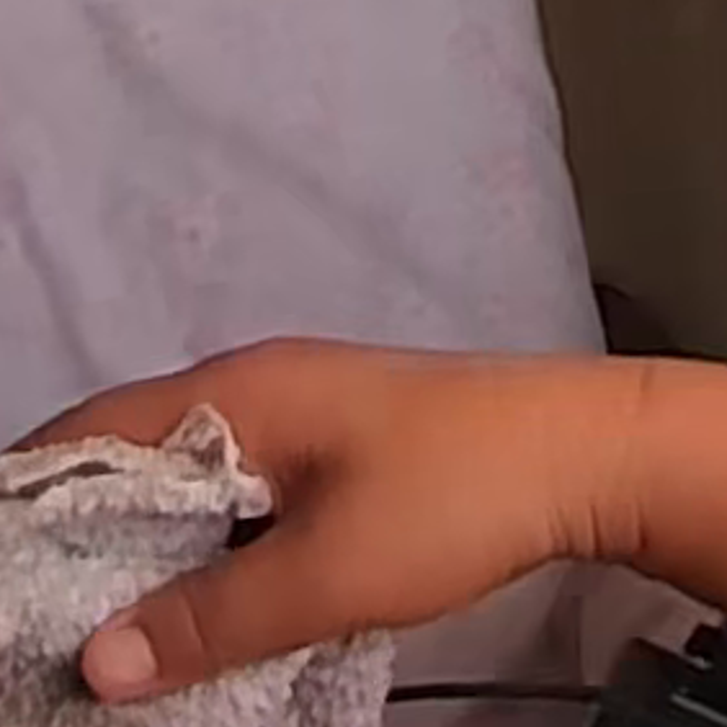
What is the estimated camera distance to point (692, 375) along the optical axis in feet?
1.104

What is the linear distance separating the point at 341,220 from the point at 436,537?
58.3cm

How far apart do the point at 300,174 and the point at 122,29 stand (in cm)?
13.1

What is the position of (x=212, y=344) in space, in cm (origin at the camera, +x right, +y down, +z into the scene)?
(-8.4, -1.1, 92.6)

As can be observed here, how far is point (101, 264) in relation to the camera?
94.0cm

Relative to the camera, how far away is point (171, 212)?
93.7 centimetres

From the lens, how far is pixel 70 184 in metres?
0.940

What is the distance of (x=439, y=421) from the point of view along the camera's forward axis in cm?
33.3

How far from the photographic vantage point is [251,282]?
91.0 centimetres

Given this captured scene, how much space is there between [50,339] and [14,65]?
0.155 metres

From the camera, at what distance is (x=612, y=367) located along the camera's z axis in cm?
33.8

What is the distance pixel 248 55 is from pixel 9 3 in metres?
0.142

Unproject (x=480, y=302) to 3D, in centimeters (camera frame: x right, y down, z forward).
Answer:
(6.2, -3.2, 88.4)

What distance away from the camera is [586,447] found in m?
0.330

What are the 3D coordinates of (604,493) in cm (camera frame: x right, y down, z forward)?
(4.8, 2.6, 33.0)

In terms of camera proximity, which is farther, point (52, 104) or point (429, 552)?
point (52, 104)

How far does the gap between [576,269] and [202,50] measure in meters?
0.239

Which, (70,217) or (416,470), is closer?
(416,470)

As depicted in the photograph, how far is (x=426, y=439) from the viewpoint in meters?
0.333

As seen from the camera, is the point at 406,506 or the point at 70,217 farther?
the point at 70,217

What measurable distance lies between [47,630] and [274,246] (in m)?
0.582
